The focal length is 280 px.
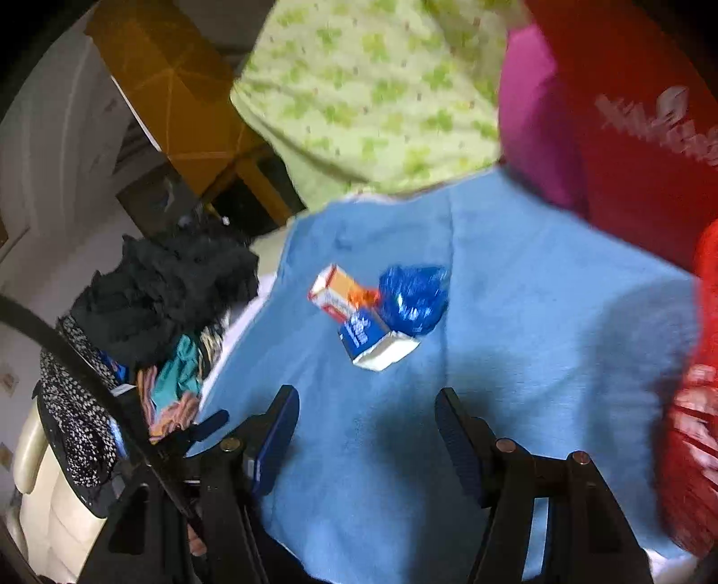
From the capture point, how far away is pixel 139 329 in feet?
1.986

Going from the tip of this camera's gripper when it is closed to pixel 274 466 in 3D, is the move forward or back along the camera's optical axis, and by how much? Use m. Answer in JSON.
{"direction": "back", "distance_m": 0.054}

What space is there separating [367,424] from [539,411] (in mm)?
170

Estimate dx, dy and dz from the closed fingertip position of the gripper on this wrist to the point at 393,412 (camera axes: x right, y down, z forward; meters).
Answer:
(0.029, 0.061, 0.138)

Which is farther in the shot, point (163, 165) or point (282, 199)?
point (163, 165)

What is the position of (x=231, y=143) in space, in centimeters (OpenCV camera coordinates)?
(-55.0, -71.8, 88.0)

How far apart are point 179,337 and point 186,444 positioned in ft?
1.800

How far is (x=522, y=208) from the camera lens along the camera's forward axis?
39.3 centimetres

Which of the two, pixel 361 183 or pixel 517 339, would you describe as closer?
pixel 517 339

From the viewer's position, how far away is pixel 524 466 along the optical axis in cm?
6.2

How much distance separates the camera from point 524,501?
0.050 meters

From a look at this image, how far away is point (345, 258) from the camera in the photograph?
633 mm

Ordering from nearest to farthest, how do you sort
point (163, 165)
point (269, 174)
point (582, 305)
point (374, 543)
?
point (374, 543) < point (582, 305) < point (269, 174) < point (163, 165)

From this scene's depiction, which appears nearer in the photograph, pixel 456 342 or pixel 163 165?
pixel 456 342

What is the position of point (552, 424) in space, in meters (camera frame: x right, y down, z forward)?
(0.148, 0.085, 0.166)

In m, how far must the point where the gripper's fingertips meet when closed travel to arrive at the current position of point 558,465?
0.092

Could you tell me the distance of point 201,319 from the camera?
713mm

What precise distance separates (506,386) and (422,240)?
0.340 m

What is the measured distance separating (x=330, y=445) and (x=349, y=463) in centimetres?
3.8

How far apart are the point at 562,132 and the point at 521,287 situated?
0.810 feet

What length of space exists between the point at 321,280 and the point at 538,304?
0.293m

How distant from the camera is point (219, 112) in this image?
2.673 ft

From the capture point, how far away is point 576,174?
26.5cm

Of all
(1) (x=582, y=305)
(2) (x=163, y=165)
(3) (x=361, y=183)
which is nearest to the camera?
(1) (x=582, y=305)

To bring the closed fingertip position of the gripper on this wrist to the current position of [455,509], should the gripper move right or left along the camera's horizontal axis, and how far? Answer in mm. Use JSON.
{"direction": "right", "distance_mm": 69}

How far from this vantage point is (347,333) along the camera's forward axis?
347mm

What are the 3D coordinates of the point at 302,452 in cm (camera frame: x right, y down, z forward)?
(-7.2, 15.9, 29.0)
